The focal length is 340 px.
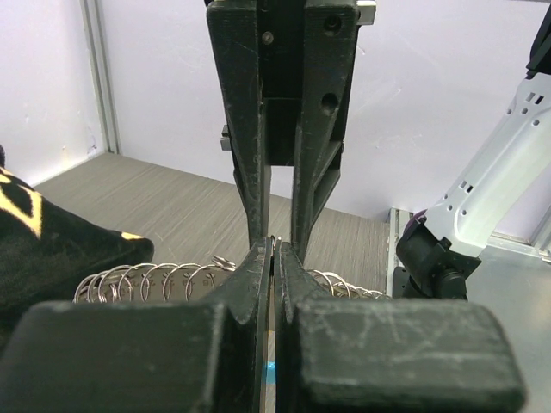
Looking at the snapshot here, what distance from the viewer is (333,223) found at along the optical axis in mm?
680

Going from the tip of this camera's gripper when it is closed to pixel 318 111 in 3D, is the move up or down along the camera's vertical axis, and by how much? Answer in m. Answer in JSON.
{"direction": "up", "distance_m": 0.063}

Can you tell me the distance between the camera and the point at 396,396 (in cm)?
3.0

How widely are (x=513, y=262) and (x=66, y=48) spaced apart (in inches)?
39.33

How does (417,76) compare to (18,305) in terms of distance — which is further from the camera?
(417,76)

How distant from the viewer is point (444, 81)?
23.99 inches

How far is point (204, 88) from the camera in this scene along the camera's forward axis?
2.449 feet

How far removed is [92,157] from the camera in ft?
2.675

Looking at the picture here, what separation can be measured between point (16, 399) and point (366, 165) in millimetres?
739

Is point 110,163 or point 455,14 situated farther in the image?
point 110,163

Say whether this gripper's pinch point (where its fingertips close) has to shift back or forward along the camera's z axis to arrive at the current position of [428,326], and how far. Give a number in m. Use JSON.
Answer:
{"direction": "back", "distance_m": 0.116}

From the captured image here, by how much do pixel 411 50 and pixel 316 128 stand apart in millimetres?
552

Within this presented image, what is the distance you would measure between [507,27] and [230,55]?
60.7 centimetres

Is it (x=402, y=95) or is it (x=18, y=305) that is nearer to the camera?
(x=18, y=305)

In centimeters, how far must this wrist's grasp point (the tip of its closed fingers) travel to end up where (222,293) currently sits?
6.5

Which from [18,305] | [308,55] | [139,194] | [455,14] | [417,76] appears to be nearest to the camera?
[308,55]

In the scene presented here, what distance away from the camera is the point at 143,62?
2.496ft

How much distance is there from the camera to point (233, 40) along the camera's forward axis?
0.491ft

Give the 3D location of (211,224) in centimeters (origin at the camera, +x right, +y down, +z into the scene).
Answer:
(-12.1, 3.0, 63.5)

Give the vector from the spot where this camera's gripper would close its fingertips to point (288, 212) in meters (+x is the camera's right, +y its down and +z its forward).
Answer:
(0.029, -0.007, 0.549)

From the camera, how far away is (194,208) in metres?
0.675

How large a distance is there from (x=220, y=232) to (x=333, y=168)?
0.458 m

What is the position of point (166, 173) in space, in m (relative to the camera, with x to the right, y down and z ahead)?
(-0.255, -0.081, 0.787)

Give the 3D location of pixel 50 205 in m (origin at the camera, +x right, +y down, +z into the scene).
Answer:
(-0.268, -0.003, 0.398)

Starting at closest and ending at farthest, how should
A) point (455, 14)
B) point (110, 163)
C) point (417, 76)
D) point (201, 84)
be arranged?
point (455, 14) → point (417, 76) → point (201, 84) → point (110, 163)

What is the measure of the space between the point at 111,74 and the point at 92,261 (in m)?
0.571

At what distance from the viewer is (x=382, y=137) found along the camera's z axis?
0.688 meters
